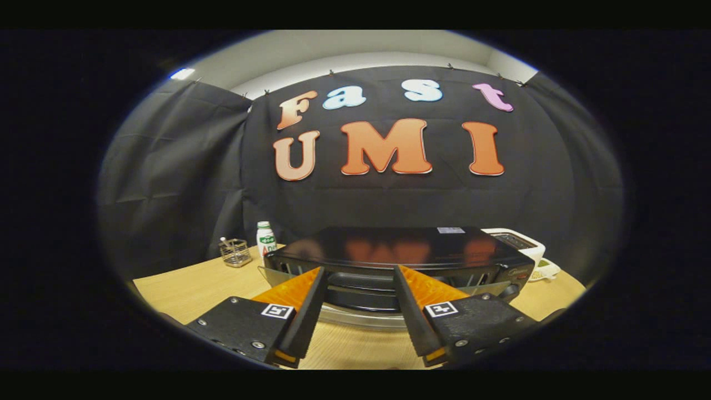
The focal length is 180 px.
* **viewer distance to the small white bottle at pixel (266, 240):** 0.513 m
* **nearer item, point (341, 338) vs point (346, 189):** point (341, 338)
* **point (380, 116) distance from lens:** 0.696 m
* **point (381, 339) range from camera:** 0.208 m
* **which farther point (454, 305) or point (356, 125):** point (356, 125)
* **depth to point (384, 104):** 0.683 m
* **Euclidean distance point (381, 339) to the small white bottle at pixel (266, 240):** 0.465 m
